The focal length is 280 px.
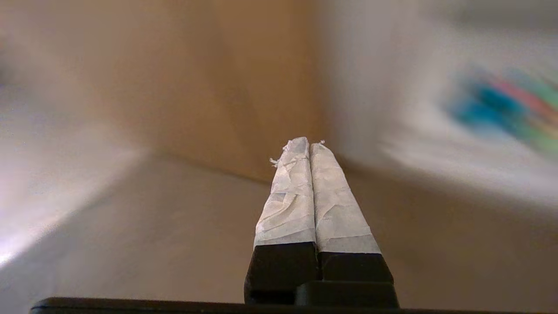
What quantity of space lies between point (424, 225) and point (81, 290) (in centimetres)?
90.4

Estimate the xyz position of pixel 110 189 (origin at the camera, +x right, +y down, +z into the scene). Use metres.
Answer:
(-0.566, 0.094, 0.930)

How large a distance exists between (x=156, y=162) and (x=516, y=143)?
1.022 metres

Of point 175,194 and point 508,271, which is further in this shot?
point 175,194

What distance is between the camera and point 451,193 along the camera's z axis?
70.3 centimetres

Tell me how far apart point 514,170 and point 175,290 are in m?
0.861

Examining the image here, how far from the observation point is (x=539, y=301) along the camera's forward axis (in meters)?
0.562

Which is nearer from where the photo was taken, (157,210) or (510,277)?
(510,277)

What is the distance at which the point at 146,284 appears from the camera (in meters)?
0.735

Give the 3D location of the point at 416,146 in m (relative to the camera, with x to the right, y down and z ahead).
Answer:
(0.340, -0.038, 0.706)

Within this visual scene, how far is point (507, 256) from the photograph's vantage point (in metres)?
0.611

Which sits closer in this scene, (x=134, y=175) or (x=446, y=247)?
(x=446, y=247)

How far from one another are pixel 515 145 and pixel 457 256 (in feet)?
0.973

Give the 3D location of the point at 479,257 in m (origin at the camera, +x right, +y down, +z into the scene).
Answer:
(0.441, 0.214, 0.620)

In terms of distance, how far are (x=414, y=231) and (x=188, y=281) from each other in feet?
1.892

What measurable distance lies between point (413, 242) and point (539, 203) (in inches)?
10.75

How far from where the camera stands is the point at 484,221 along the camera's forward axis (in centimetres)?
65.4

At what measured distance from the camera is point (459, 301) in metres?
0.587

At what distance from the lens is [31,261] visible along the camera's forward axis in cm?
82.3

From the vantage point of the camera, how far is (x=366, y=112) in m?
0.583

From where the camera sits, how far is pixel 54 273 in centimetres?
78.5
